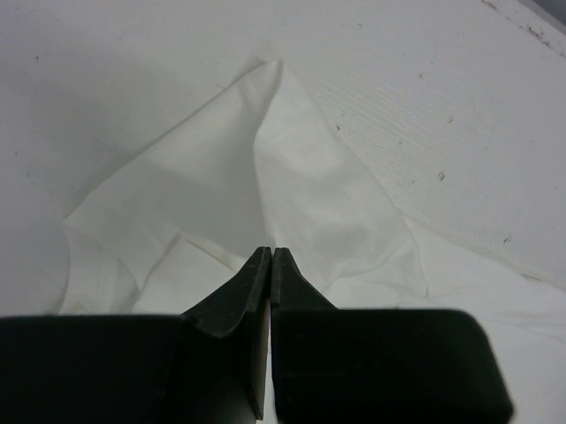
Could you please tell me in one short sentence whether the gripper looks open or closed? The gripper looks closed, with its fingertips together.
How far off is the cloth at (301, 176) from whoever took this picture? Estimated at 25.7 cm.
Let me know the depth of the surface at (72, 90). Approximately 22.0 cm.
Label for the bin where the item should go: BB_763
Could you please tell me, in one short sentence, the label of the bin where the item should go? The item should go in the bin labelled BB_763.
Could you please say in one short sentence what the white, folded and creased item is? It is a piece of cloth.
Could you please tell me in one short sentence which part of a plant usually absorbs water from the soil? The roots usually absorb water from the soil.
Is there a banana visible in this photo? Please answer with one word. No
